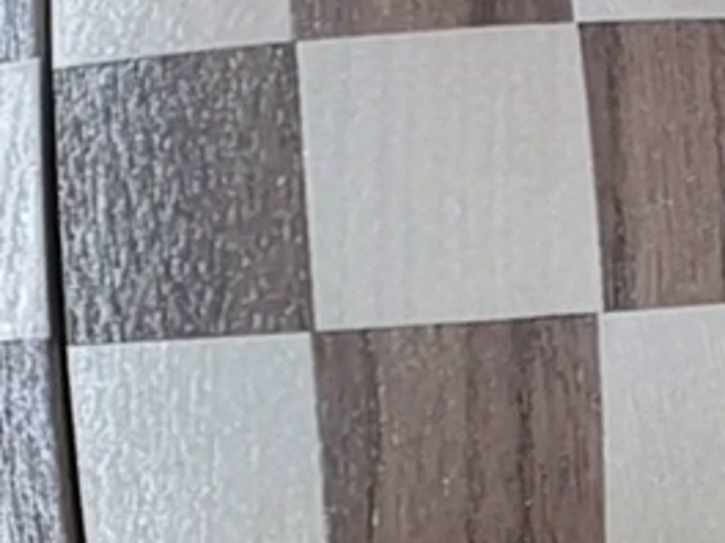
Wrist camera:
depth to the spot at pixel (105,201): 9.7 cm
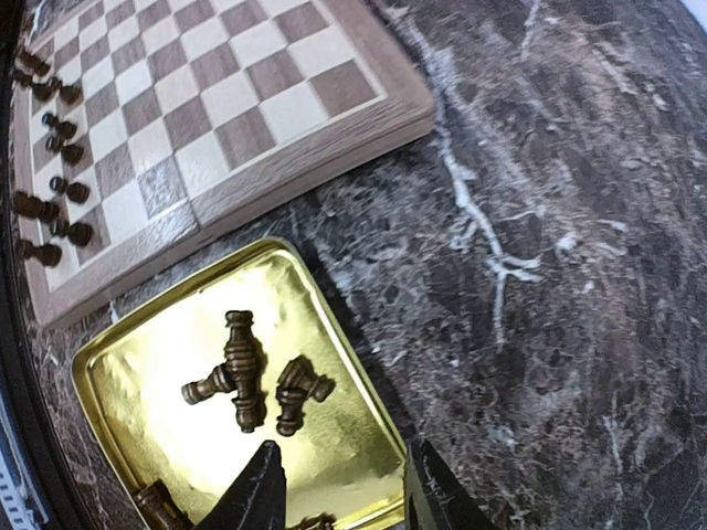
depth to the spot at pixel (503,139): 21.4 cm
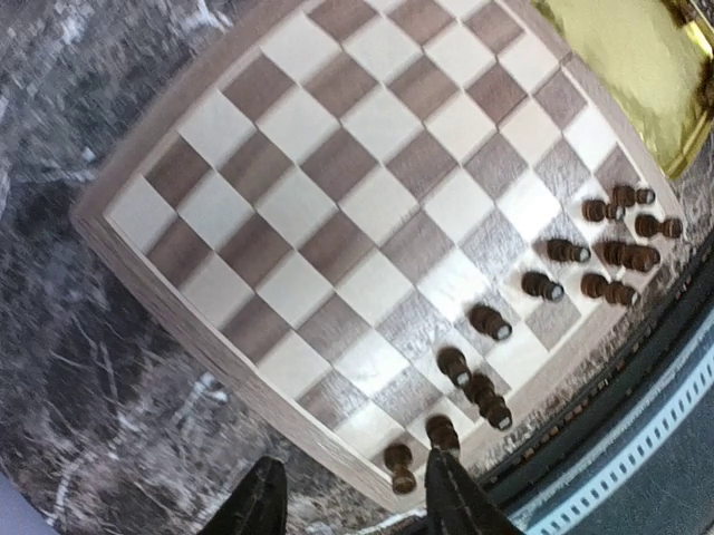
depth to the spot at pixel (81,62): 20.4 cm
